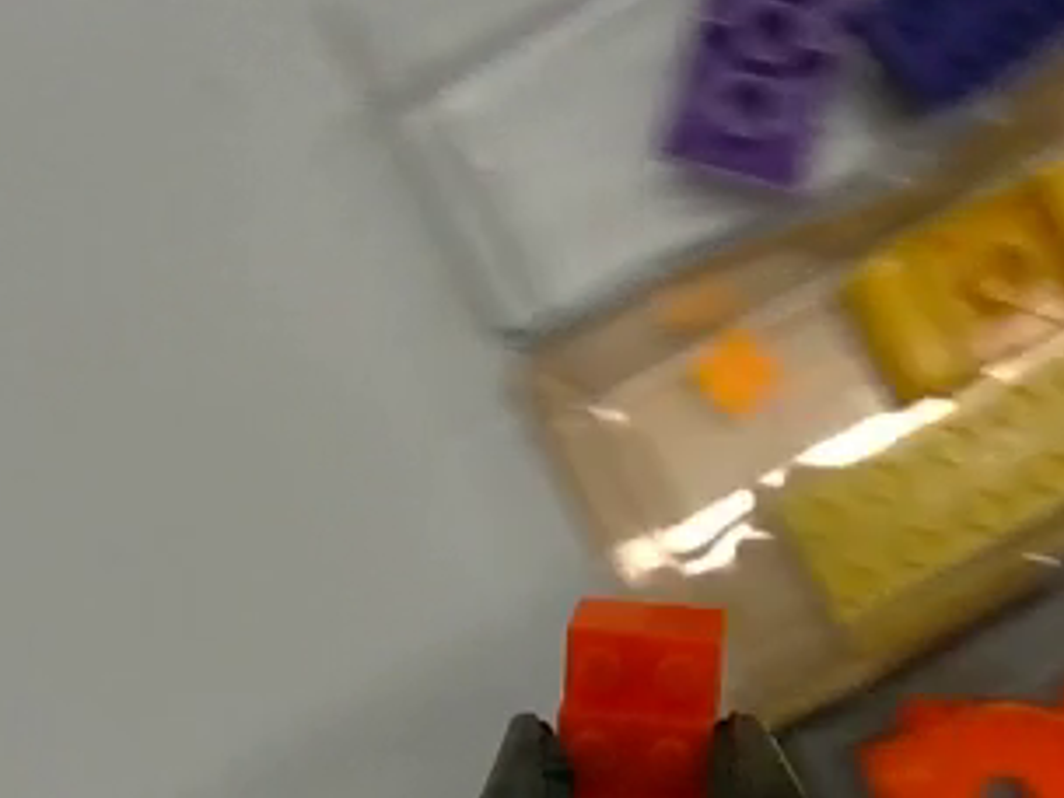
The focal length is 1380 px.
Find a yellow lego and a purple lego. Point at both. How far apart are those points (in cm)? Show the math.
Yellow lego: at (1044, 435), depth ≈ 28.9 cm
Purple lego: at (771, 26), depth ≈ 28.4 cm
Gap across the image ≈ 10.2 cm
Depth gap = 28.9 - 28.4 = 0.5 cm
Total distance = sqrt(gap across the image^2 + depth gap^2) = sqrt(10.2^2 + 0.5^2) = 10.2 cm
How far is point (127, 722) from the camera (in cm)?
32.5
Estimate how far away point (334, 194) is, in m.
0.318
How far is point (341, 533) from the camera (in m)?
0.319
